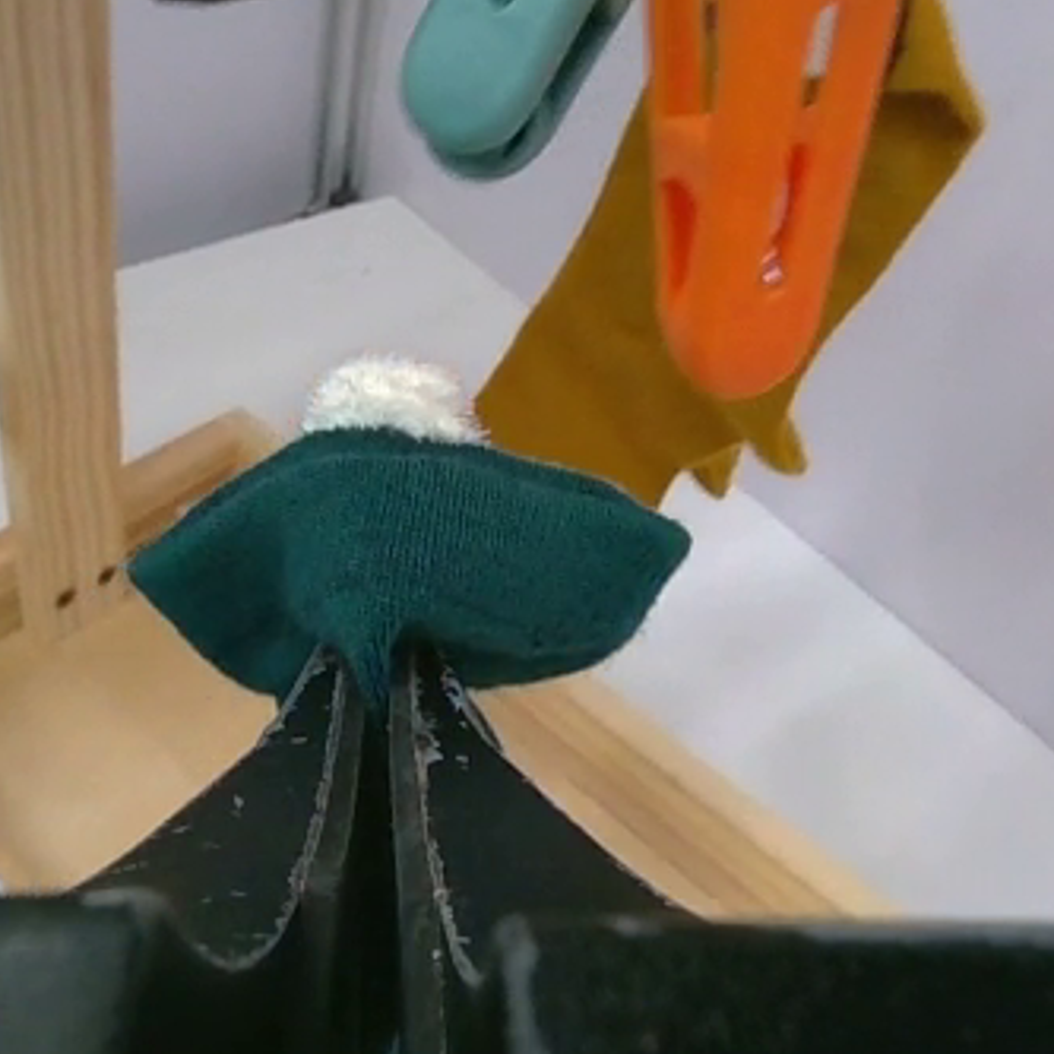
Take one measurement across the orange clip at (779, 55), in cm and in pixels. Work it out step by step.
Physical size: about 2.5 cm
Opposite edges: (648, 28), (881, 77)
Apparent size = sqrt((881 - 648)^2 + (77 - 28)^2) = 238 px
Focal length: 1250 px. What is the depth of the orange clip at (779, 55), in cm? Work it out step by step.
Depth = focal length * physical size / apparent size = 1250 * 2.5 / 238 = 13.1 cm
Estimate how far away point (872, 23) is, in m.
0.117
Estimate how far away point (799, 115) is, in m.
0.122
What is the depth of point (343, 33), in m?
0.820
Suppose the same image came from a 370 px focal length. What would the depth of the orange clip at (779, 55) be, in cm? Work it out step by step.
Depth = focal length * physical size / apparent size = 370 * 2.5 / 238 = 3.9 cm
